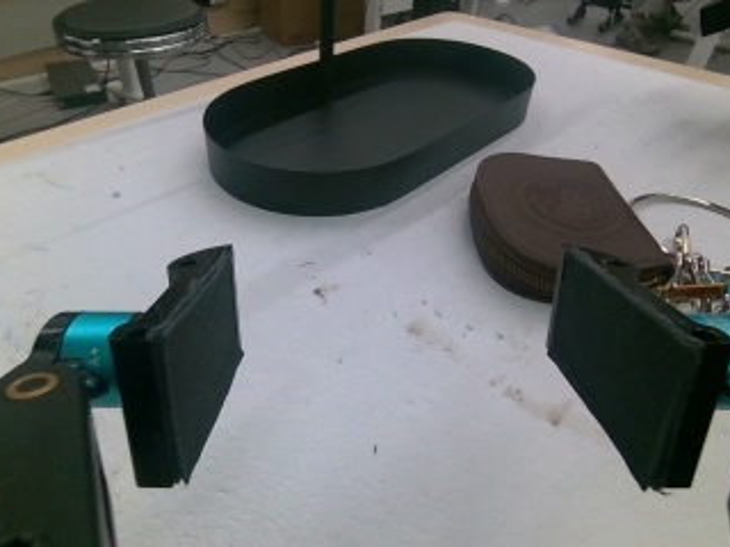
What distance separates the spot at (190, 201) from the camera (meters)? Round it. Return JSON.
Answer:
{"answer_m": 0.30}
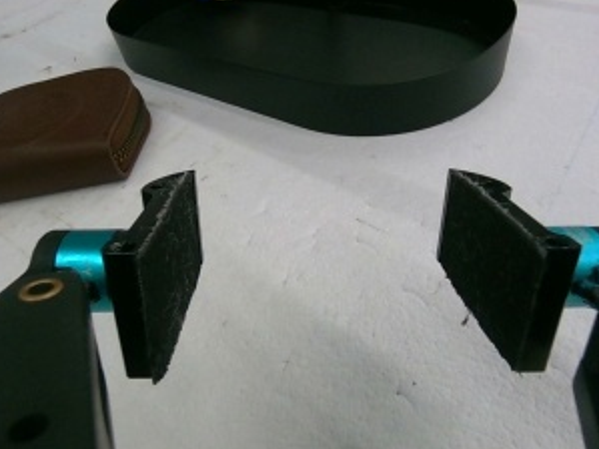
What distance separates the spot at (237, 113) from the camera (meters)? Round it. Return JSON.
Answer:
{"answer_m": 0.26}
